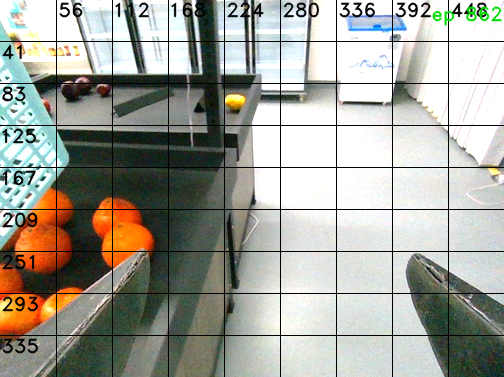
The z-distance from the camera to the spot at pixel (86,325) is 2.7in.
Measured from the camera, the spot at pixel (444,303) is 3.3in away.
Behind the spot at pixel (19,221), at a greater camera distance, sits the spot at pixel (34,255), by 6.4in.
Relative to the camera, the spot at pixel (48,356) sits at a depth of 2.3in.
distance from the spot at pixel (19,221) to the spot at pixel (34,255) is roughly 8.0in
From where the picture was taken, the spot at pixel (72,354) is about 2.5in away.
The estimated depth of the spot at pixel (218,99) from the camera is 32.9in.
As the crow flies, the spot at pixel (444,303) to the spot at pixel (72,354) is 3.5in.
